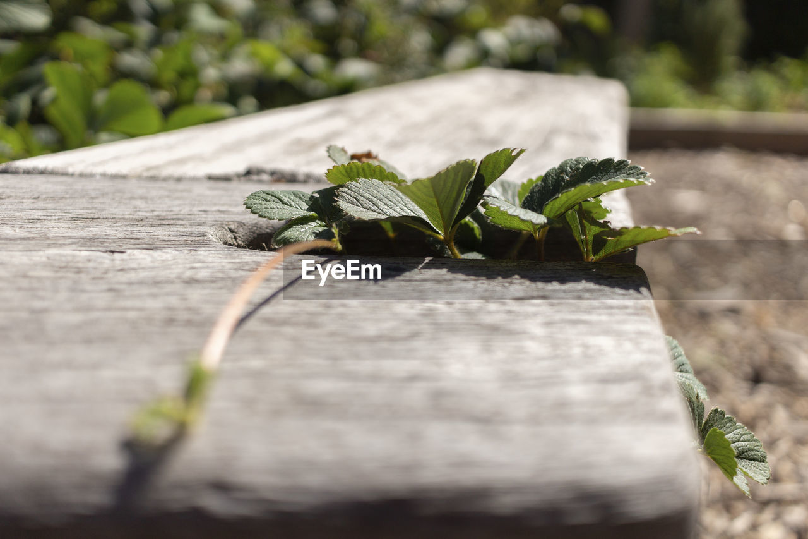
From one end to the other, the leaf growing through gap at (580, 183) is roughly 2.0 inches.
